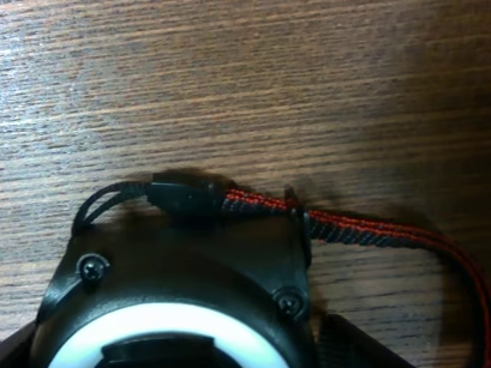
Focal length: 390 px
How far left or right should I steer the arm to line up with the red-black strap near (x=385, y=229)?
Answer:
right: 4.5 cm
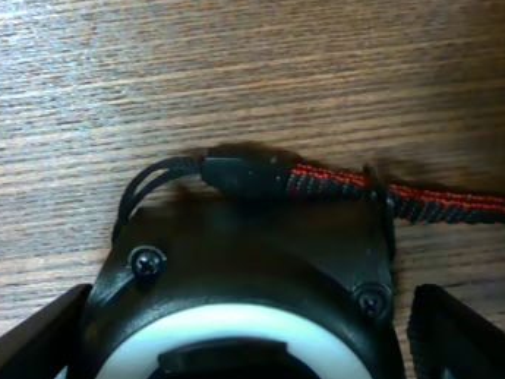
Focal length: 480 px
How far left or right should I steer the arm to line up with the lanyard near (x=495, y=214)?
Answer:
right: 4.9 cm
